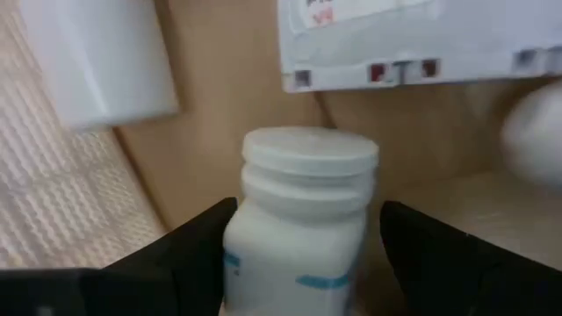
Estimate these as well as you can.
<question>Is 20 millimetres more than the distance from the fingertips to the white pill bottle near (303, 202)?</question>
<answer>No</answer>
